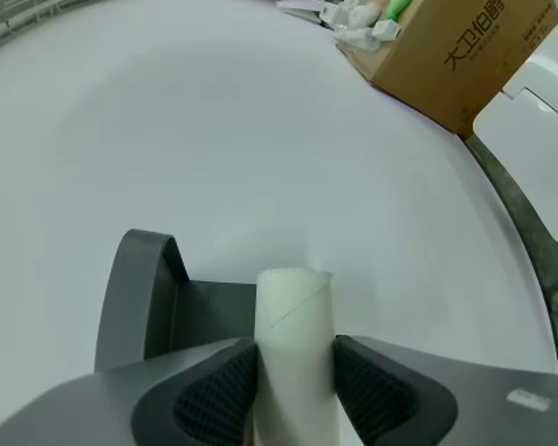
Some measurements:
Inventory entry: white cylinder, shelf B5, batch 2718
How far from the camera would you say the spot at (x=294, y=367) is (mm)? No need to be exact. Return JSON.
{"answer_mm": 80}
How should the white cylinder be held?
Gently, by its sides
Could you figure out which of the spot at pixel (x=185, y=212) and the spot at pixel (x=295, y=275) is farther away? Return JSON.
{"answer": "spot at pixel (x=185, y=212)"}
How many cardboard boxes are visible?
One
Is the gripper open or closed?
Closed on an object
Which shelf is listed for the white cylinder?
The white cylinder is listed on shelf B5.
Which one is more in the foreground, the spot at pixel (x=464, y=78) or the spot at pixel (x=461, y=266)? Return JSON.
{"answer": "spot at pixel (x=461, y=266)"}
